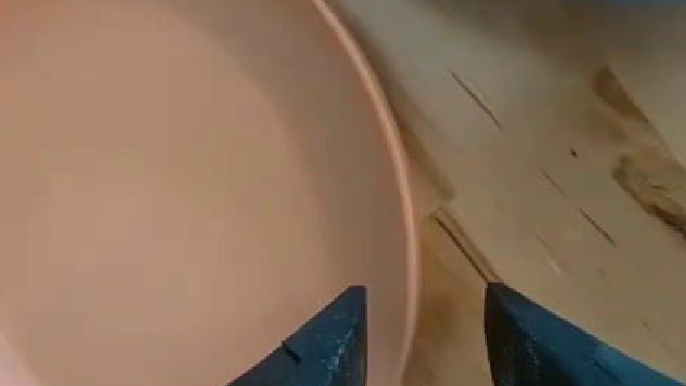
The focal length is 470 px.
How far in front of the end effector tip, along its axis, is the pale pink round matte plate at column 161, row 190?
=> 47 mm.
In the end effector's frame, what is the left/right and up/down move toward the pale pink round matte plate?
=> Left: 81 mm, then up: 14 mm.
